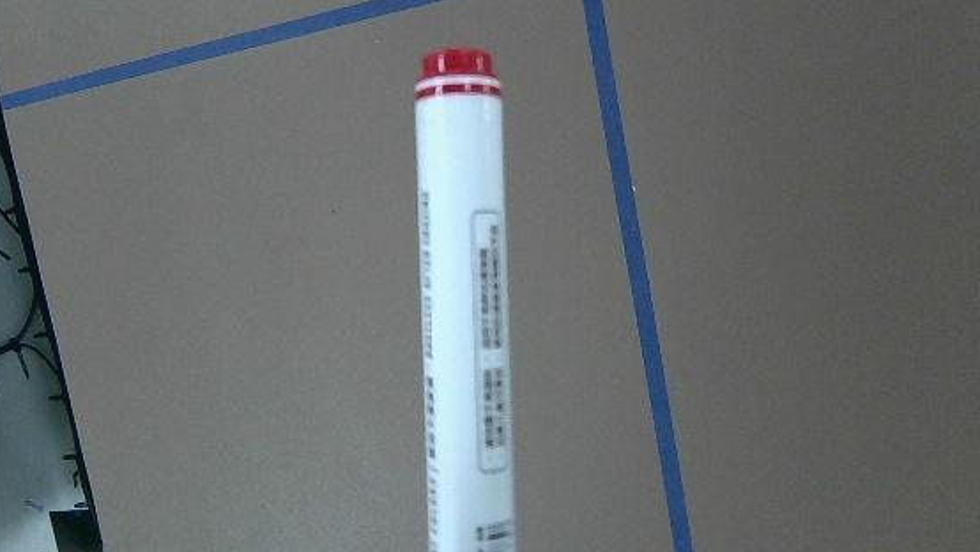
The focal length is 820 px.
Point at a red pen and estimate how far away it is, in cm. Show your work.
Location: (460, 335)
Endpoints: (423, 351), (508, 348)
Apparent span = sqrt((508 - 423)^2 + (351 - 348)^2) = 85 px
Real span ≈ 1.4 cm
Depth = focal length * real span / apparent span = 820 * 1.4 / 85 = 13.5 cm
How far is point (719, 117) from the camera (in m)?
0.43
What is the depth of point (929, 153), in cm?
41.0
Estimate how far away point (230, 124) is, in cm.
51.6
